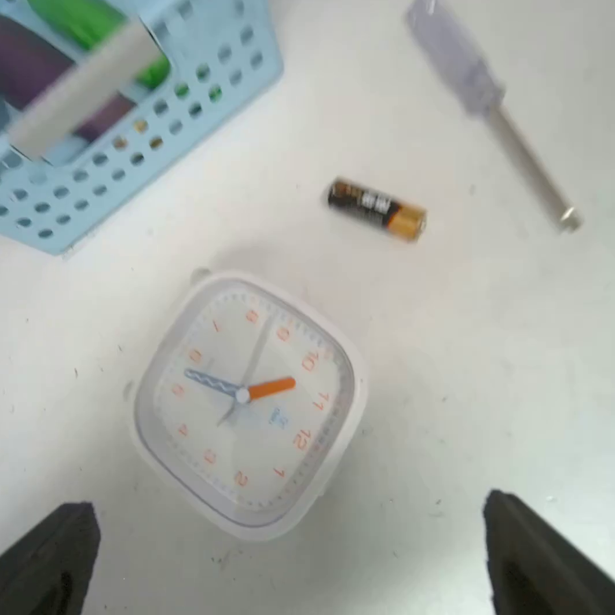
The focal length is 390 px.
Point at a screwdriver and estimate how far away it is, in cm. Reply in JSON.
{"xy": [490, 107], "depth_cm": 19.2}
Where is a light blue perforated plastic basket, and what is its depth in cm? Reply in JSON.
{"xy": [86, 209], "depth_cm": 25.0}
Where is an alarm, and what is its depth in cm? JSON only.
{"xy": [245, 401], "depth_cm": 18.9}
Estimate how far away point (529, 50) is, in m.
0.192
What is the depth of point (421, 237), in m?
0.189
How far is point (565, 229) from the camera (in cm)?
17.0
